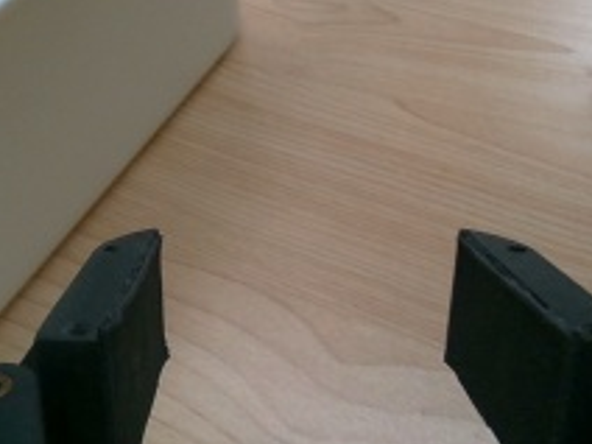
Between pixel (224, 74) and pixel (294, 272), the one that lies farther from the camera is pixel (224, 74).
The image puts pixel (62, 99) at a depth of 7 in.
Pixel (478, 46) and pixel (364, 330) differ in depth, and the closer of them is pixel (364, 330).
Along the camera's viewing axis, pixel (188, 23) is 9 in out.
